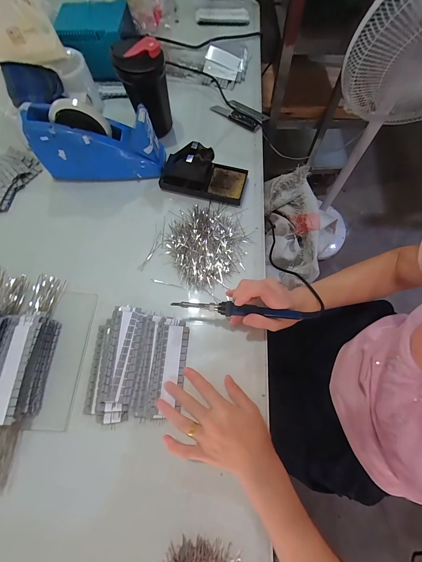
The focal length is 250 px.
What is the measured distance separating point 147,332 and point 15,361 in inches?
6.83

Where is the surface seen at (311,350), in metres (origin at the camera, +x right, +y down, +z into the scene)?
(0.196, 0.133, 0.452)

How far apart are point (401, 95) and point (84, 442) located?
0.987 m

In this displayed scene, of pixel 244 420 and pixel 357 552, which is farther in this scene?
pixel 357 552

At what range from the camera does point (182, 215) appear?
0.478 metres

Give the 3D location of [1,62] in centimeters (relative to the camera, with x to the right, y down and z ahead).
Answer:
(-34.4, -36.4, 46.7)

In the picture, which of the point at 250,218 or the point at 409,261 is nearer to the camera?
the point at 409,261

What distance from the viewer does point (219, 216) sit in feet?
1.563

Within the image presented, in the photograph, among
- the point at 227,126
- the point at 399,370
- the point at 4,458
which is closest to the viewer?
the point at 399,370

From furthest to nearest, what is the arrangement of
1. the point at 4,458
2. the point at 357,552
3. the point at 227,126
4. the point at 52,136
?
the point at 357,552, the point at 227,126, the point at 52,136, the point at 4,458

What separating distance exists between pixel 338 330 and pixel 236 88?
23.23 inches

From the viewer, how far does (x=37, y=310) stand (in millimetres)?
399

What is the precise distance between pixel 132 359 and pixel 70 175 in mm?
369

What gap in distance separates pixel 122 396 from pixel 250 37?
841mm

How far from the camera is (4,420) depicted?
34.0 centimetres

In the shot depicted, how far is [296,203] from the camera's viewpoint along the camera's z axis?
3.017 feet

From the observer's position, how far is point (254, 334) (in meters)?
0.395

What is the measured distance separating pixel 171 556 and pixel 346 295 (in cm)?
43.9

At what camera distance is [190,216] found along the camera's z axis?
478 millimetres

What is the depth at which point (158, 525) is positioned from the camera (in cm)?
31.0

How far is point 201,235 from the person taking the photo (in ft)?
1.490

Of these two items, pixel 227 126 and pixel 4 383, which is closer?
pixel 4 383

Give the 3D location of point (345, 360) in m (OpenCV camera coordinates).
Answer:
(0.240, 0.140, 0.412)
